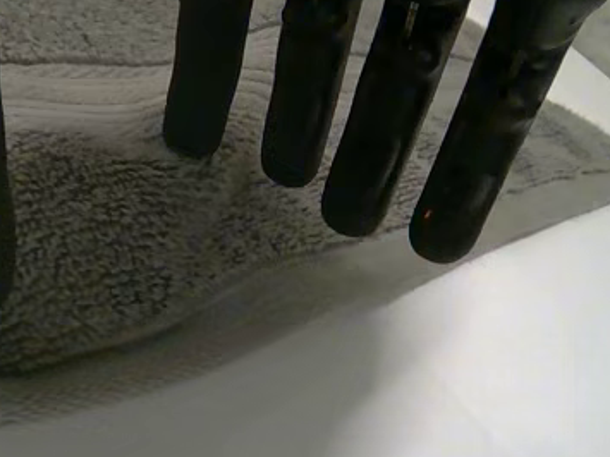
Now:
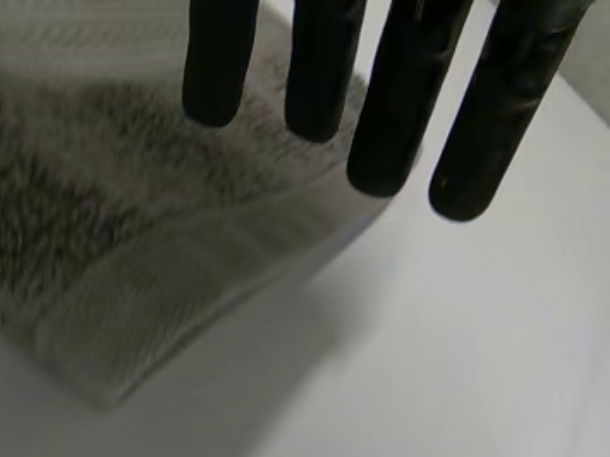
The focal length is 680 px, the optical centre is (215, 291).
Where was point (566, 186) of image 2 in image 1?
out of view
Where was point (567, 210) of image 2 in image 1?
out of view
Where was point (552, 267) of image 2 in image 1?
out of view
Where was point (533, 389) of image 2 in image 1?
out of view
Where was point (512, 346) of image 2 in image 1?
out of view
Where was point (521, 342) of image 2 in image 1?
out of view
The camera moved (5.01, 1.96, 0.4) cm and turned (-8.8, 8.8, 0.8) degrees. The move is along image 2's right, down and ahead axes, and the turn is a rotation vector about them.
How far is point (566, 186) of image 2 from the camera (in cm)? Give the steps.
Same point in image 1: out of view, so can't triangulate
Depth by eye ≈ 40.0 cm
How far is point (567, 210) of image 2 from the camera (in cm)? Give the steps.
Same point in image 1: out of view, so can't triangulate
Depth by eye ≈ 37.3 cm
